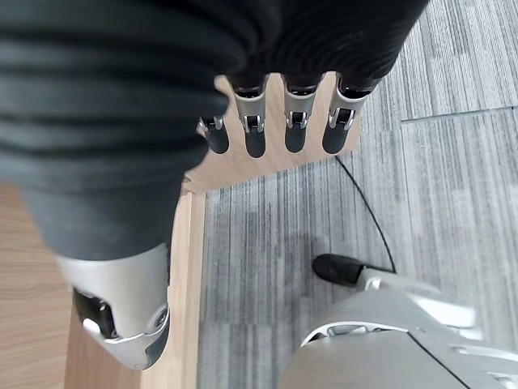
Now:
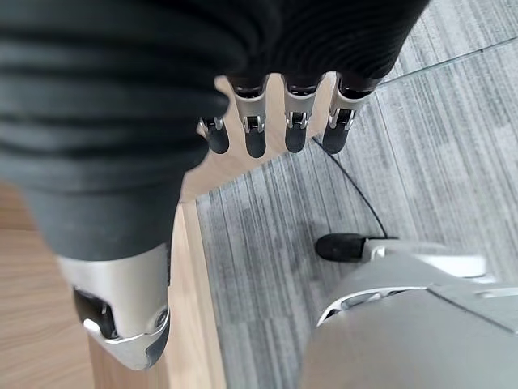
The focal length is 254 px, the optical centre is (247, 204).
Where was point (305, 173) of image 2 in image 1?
[317, 189]
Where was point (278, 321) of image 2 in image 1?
[260, 329]
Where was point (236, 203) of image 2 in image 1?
[245, 204]
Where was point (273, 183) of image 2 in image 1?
[285, 193]
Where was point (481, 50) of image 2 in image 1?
[512, 108]
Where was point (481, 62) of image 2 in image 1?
[510, 119]
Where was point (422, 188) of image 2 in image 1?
[429, 228]
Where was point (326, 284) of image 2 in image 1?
[316, 303]
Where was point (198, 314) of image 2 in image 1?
[185, 304]
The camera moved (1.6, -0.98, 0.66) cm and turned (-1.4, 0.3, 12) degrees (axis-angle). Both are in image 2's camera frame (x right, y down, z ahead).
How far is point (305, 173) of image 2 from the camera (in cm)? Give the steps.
In image 1: (317, 189)
Lens distortion: small
Corrected for the turn = (317, 189) rotated by (1.4, -0.3, -12) degrees = (310, 169)
Shift in x = 310 - 305 = 5 px, too small to triangulate
Depth by eye ~ 62.8 cm
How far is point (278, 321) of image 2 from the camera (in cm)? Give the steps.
In image 1: (260, 329)
Lens distortion: small
Corrected for the turn = (260, 329) rotated by (1.4, -0.3, -12) degrees = (283, 316)
Shift in x = 283 - 278 = 5 px, too small to triangulate
Depth by eye ~ 61.1 cm
